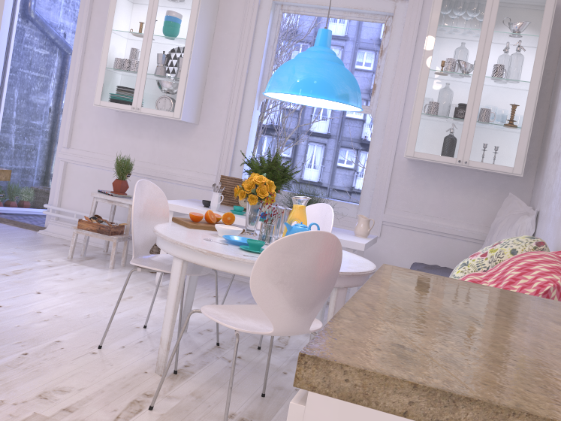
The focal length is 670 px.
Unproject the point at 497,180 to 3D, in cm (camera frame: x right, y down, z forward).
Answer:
(164, -23, 514)

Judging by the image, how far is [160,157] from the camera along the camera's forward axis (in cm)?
583

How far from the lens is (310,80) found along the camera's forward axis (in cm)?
344

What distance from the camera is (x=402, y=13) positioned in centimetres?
531

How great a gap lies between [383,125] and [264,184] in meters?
2.05

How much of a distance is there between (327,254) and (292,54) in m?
3.49

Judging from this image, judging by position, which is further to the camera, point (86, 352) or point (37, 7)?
point (37, 7)

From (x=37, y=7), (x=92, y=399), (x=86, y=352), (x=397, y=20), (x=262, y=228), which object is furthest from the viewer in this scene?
(x=37, y=7)

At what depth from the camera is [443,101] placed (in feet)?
15.9

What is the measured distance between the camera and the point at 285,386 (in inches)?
128

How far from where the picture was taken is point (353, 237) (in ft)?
15.4

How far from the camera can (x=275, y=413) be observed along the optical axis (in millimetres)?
2891

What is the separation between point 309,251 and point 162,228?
3.63 ft

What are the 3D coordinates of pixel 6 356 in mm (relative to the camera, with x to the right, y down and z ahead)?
(-1219, 650, 2929)

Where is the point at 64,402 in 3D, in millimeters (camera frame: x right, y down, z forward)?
(-841, 745, 2578)

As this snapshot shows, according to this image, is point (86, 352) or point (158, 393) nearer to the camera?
point (158, 393)

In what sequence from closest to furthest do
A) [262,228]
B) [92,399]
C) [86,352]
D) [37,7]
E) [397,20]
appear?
[92,399], [86,352], [262,228], [397,20], [37,7]

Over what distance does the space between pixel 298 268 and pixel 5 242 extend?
377 centimetres

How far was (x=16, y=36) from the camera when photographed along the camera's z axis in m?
6.50

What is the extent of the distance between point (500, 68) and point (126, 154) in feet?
10.5

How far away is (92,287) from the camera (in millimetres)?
4447

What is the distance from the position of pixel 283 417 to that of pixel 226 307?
55 centimetres
